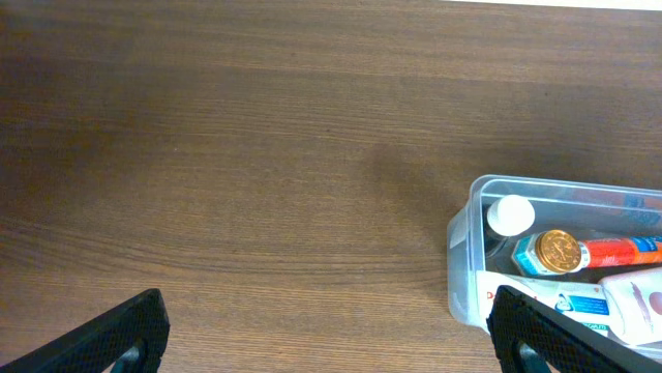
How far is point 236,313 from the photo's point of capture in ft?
1.12

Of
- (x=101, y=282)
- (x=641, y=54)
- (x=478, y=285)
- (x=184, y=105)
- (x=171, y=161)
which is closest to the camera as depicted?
(x=478, y=285)

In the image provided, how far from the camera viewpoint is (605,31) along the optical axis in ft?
1.62

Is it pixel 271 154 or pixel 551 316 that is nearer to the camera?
pixel 551 316

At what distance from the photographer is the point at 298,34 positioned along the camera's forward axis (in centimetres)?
48.0

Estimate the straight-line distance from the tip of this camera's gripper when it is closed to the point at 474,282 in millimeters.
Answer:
209

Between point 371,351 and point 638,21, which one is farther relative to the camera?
point 638,21

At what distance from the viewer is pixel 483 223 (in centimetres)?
29.1

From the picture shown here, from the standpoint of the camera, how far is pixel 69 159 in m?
0.40

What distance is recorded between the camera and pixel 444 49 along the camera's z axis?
0.47 metres

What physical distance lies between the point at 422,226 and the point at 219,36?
1.250 feet

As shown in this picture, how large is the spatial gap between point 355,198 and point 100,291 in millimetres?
287

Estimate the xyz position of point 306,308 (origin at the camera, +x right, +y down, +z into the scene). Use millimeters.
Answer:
(-26, 124, 344)

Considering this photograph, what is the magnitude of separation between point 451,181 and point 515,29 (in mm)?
276

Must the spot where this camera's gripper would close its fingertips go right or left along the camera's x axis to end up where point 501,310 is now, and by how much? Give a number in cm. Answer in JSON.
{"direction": "right", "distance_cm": 4.7}

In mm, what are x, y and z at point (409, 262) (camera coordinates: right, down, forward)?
(83, 81, 363)

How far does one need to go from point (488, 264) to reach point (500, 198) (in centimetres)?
10.3

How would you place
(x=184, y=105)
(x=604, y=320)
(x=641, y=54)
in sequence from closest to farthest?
(x=604, y=320), (x=184, y=105), (x=641, y=54)

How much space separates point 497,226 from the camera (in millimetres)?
273

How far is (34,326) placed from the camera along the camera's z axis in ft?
1.09

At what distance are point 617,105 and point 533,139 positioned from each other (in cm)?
13.8

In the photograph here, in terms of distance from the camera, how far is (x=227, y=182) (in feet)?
1.29

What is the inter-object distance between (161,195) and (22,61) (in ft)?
0.98

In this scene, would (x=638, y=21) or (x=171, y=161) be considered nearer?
(x=171, y=161)

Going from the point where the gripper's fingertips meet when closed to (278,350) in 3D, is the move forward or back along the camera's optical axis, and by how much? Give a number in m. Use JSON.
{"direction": "forward", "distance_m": 0.234}

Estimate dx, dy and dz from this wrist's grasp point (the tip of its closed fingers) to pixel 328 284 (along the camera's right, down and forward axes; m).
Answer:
(-0.003, 0.068, 0.258)

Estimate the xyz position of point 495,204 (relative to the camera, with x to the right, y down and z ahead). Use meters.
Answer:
(0.133, 0.014, 0.271)
